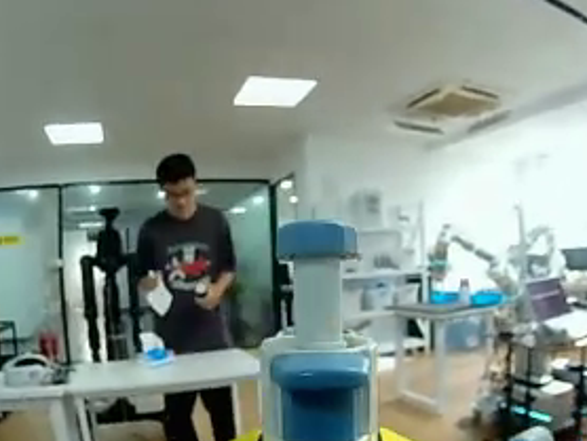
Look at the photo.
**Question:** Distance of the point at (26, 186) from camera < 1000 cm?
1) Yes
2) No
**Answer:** 1)

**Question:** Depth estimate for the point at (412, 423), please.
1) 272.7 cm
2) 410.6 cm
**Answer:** 1)

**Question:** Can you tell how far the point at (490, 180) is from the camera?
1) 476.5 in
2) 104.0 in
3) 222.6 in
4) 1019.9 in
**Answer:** 3)

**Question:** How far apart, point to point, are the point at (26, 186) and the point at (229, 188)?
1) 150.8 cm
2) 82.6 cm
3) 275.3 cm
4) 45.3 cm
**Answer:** 3)

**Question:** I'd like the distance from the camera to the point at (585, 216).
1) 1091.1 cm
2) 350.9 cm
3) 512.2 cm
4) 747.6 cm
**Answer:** 3)

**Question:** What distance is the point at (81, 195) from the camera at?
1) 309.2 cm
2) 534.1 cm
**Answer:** 2)

